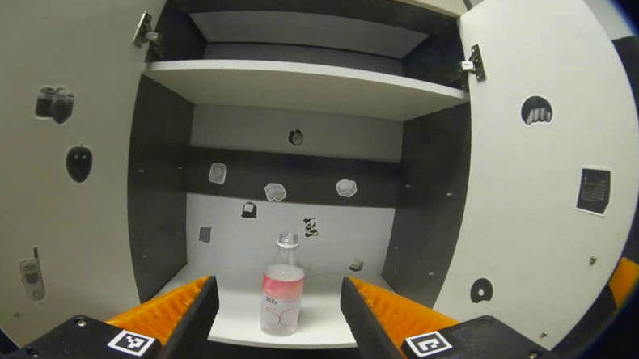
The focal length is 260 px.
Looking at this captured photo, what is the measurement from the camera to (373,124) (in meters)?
0.576

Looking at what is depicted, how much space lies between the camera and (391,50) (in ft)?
1.686

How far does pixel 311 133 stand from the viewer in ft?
1.829

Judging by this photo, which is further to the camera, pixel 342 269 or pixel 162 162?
pixel 342 269

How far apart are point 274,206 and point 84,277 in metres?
0.414

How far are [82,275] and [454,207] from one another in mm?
491

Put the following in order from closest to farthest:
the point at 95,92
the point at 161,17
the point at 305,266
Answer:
1. the point at 95,92
2. the point at 161,17
3. the point at 305,266

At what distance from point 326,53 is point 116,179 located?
1.734 ft

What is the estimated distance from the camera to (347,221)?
576 mm

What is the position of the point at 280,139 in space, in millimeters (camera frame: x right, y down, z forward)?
(-84, -98, 548)

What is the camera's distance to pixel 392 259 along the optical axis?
1.819ft

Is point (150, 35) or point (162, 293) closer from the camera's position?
point (150, 35)

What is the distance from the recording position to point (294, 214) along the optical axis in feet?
1.831

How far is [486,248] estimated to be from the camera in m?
0.262

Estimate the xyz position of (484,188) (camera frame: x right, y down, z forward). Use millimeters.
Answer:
(215, 16, 286)

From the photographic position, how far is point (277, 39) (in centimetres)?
49.8

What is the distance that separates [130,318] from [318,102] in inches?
18.10
